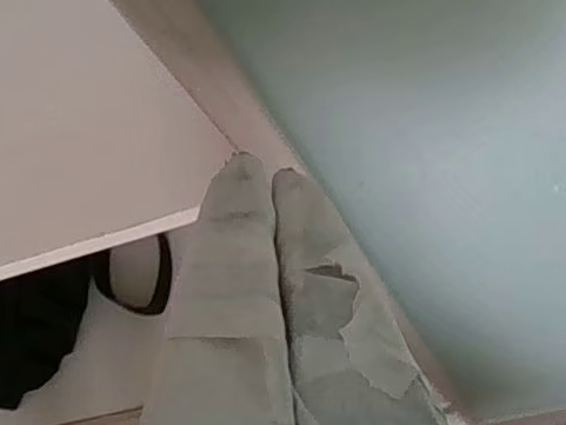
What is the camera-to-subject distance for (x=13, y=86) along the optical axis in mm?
520

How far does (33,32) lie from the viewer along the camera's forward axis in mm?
532

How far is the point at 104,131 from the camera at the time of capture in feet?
1.60

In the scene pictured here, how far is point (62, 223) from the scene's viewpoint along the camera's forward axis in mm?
472

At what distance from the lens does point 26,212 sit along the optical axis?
48.1 cm

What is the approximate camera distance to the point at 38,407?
0.94m

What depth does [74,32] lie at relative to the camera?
0.52 meters
